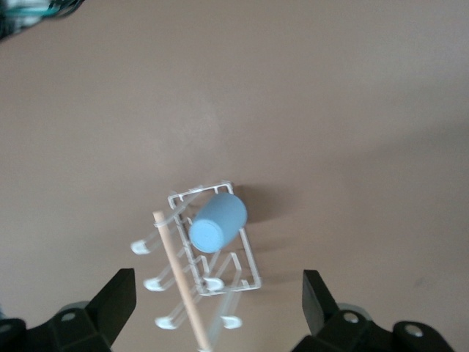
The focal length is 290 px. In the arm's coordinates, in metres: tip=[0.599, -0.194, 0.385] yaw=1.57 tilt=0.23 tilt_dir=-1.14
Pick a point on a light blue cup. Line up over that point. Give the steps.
Light blue cup: pixel (217, 224)
Spot straight below the gripper: (274, 174)
Gap right in the image ~ -0.068 m
Gap up in the image ~ -0.045 m
Image right, in the arm's axes = (cos(yaw), sin(yaw)) = (cos(1.57), sin(1.57)) = (0.001, 1.000)
Image up, in the arm's axes = (-sin(yaw), cos(yaw)) = (-1.000, 0.001)
Move = gap right * image right + gap up * image up = -0.068 * (0.001, 1.000) + (-0.045) * (-1.000, 0.001) = (0.045, -0.068) m
Goal = tip + move = (0.599, -0.194) + (0.045, -0.068) = (0.644, -0.262) m
Length of the move = sqrt(0.045**2 + (-0.068)**2) = 0.082 m
Lined up before the move (within 0.02 m)? 0.082 >= 0.02, so no
